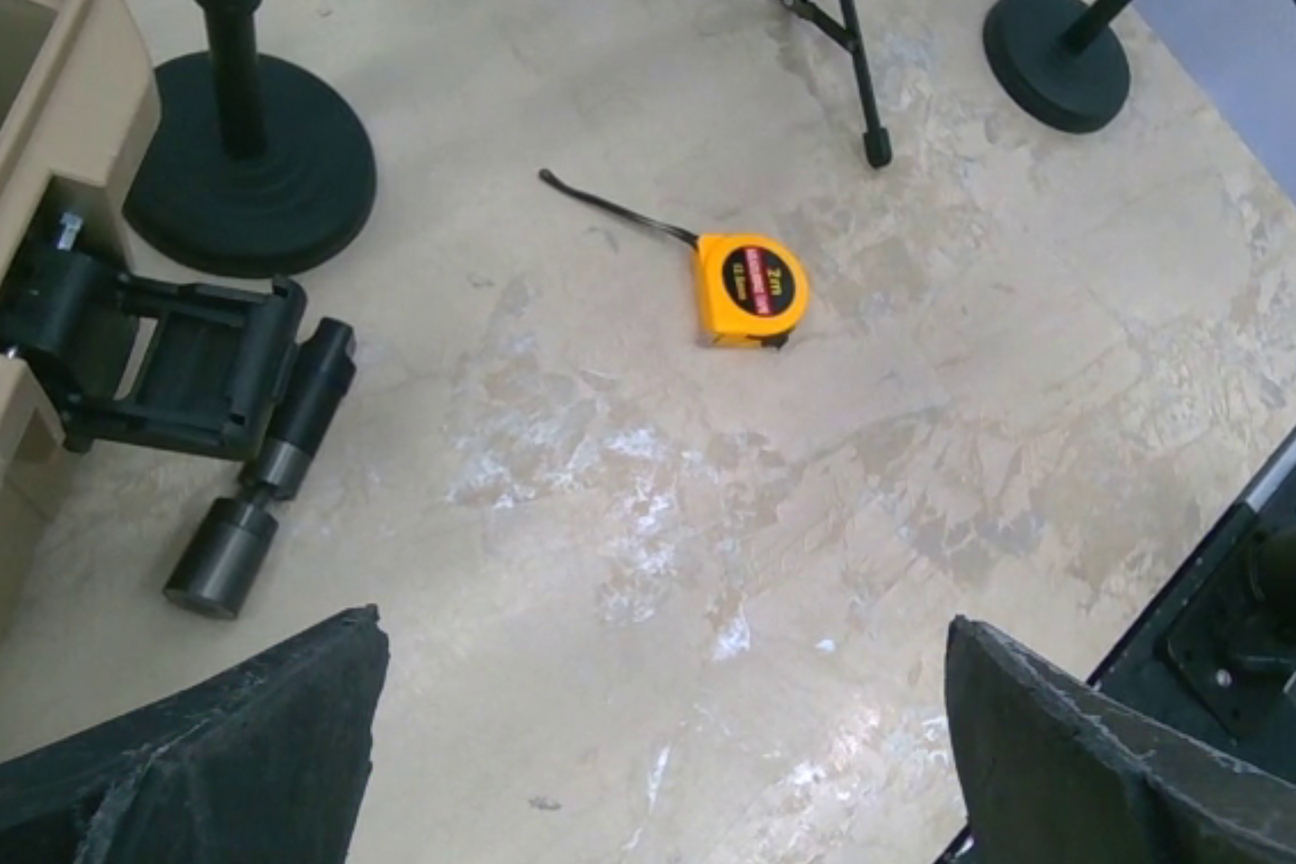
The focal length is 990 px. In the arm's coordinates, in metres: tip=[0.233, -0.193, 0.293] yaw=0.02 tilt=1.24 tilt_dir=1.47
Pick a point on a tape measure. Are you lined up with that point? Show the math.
Tape measure: at (755, 284)
Going straight down, the gripper lands at: (471, 777)
Error right in the picture ≈ 0.116 m
Error up in the picture ≈ 0.239 m
Picture right, in the arm's axes = (cos(yaw), sin(yaw)) = (cos(0.02), sin(0.02)) = (1.000, 0.020)
Picture up, in the arm's axes = (-sin(yaw), cos(yaw)) = (-0.020, 1.000)
Move = error right × picture right + error up × picture up = 0.116 × (1.000, 0.020) + 0.239 × (-0.020, 1.000) = (0.111, 0.241) m
Goal = tip + move = (0.233, -0.193) + (0.111, 0.241) = (0.344, 0.048) m
Distance to move = √(0.111² + 0.241²) = 0.265 m
Lined up (within 0.02 m)? 0.265 ≥ 0.02, so no
